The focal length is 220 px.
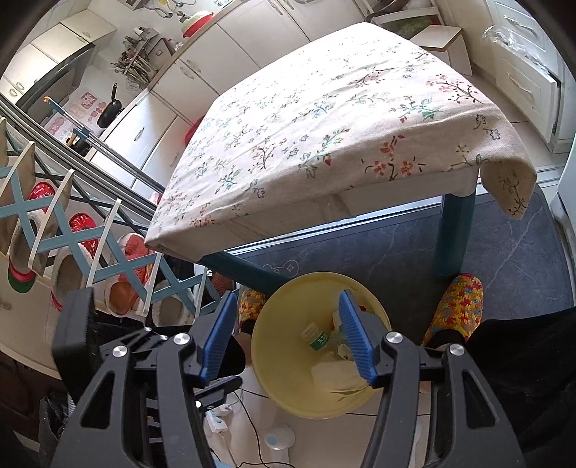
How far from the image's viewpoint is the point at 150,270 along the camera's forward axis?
50.2cm

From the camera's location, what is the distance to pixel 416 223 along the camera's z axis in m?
0.504

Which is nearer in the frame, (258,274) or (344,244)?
(258,274)

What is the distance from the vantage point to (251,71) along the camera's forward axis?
111.1cm

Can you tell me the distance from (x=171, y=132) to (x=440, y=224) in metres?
1.703

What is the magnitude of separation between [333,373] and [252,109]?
1.599 feet

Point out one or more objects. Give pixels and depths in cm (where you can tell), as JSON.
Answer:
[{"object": "flowered cloth", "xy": [324, 126], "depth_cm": 18.0}, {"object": "dark mat", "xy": [504, 252]}, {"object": "green label", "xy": [319, 338], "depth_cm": 39.9}]

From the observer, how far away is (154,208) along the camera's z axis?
0.713 meters

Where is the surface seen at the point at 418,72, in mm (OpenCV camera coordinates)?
(129, -166, 141)

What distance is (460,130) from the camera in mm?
103

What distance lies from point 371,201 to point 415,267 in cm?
37.1

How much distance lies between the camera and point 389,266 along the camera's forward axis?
504 mm

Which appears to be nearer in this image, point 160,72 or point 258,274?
point 258,274

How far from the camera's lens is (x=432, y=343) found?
304 millimetres

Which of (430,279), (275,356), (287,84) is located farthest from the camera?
(430,279)

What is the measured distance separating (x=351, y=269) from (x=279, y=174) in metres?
0.438

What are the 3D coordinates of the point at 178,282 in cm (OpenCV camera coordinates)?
(-29.9, 11.2, 55.0)

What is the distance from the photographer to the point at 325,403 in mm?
279
